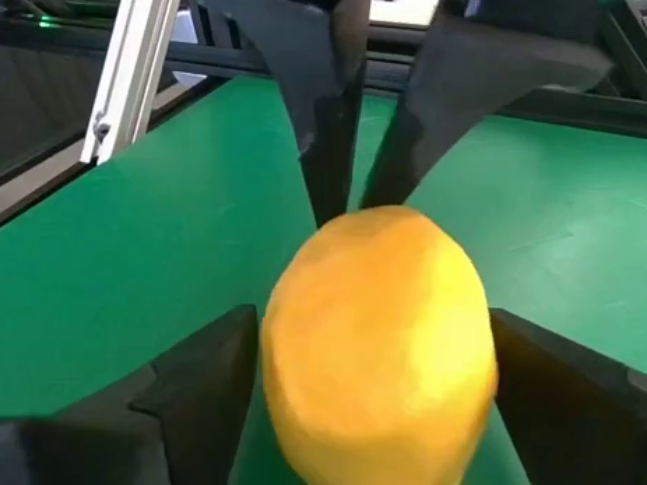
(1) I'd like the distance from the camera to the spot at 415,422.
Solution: Depth: 2.9 in.
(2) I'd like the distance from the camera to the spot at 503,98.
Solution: Depth: 3.4 in.
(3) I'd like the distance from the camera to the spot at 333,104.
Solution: Depth: 4.0 in.
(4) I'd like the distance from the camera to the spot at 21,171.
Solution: Depth: 73.7 in.
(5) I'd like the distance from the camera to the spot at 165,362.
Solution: Depth: 2.9 in.
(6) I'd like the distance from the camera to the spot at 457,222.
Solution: Depth: 6.7 in.
